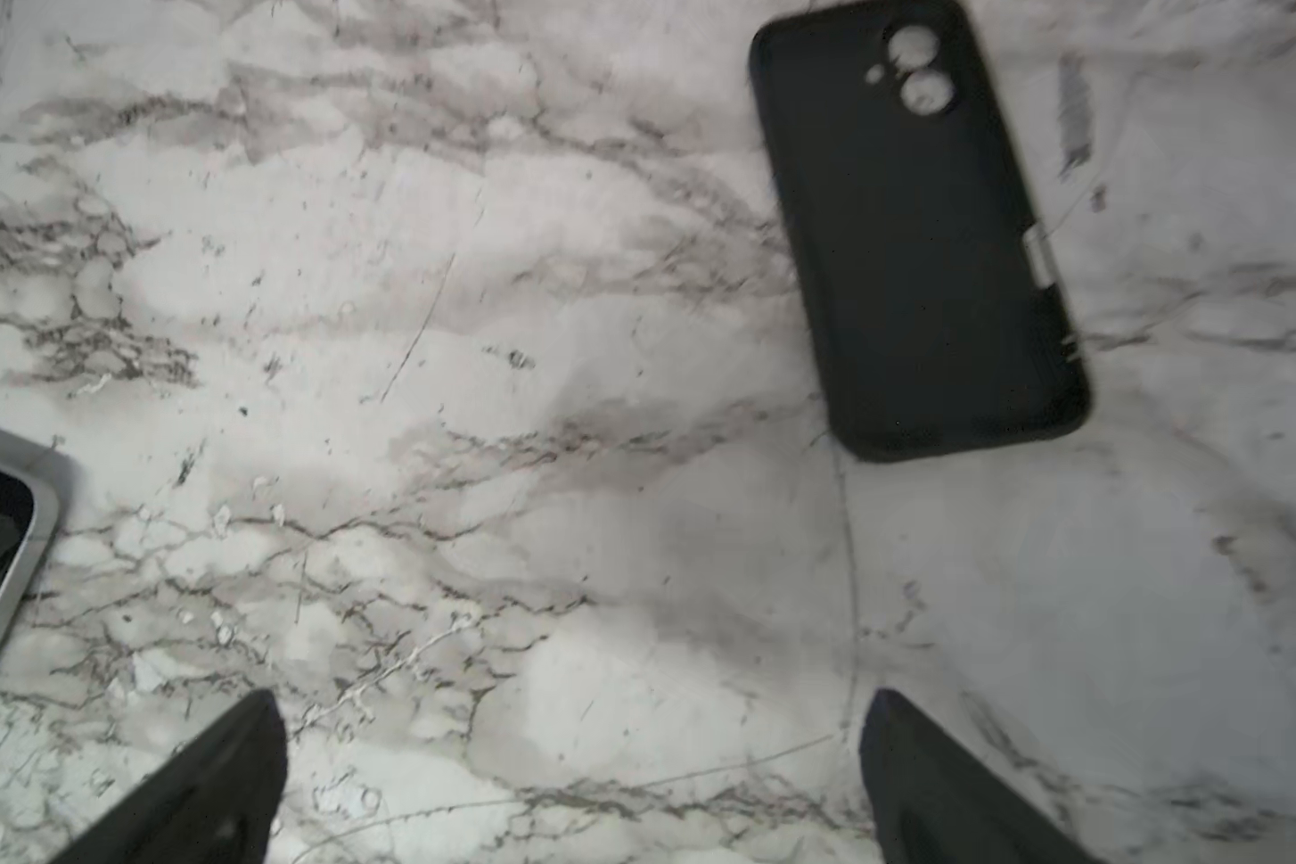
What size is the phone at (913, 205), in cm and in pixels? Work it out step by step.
Actual span ≈ 15.3 cm
Opposite edges: (867, 0), (969, 448)
Span in pixels = √((969 − 867)² + (448 − 0)²) = 459 px
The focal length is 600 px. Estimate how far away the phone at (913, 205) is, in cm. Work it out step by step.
Depth = focal length × actual span / span in pixels = 600 × 15.3 / 459 = 20.0 cm
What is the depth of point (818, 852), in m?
0.16
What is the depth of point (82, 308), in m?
0.22
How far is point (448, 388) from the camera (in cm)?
19.8
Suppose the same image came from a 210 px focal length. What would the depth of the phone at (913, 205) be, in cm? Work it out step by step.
Depth = focal length × actual span / span in pixels = 210 × 15.3 / 459 = 7.0 cm
